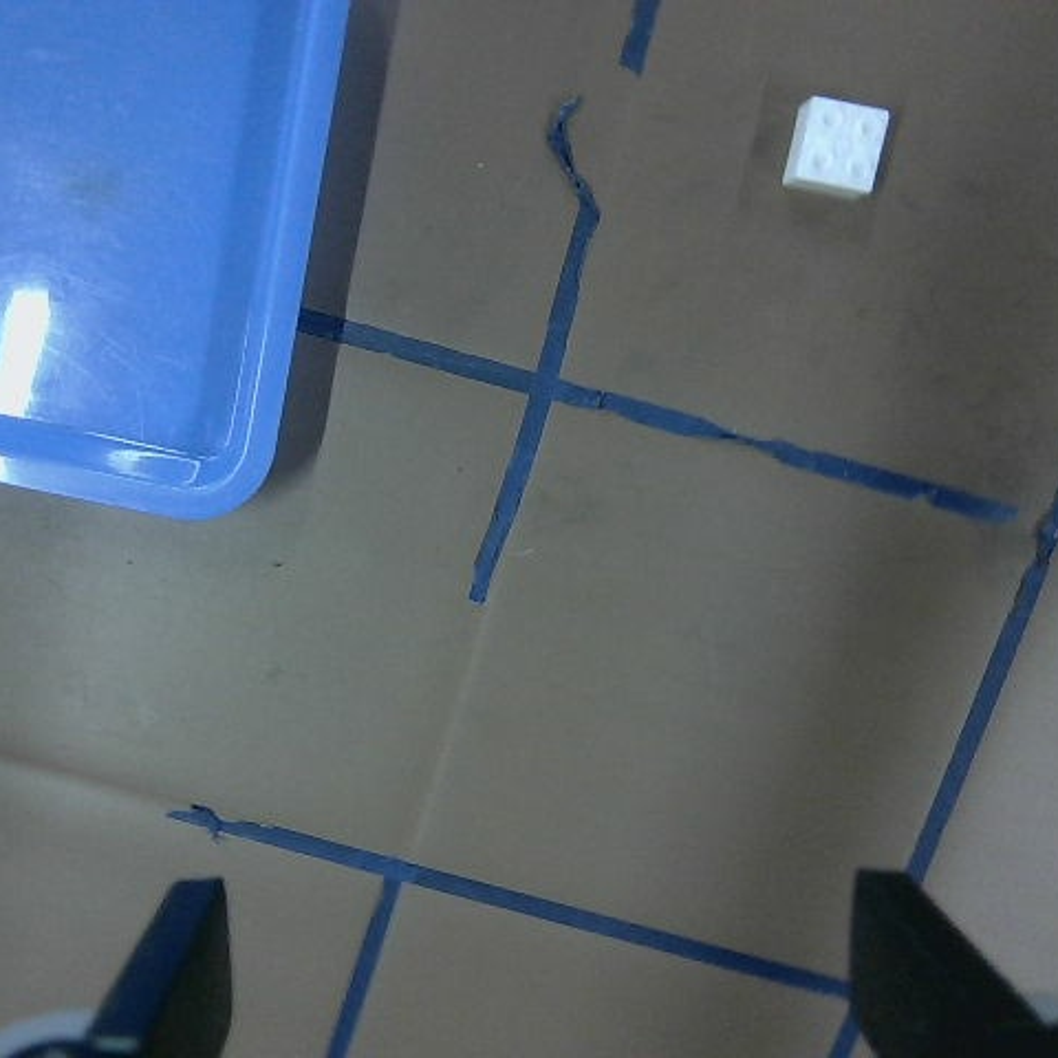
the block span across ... 3.5 centimetres
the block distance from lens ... 40.7 centimetres
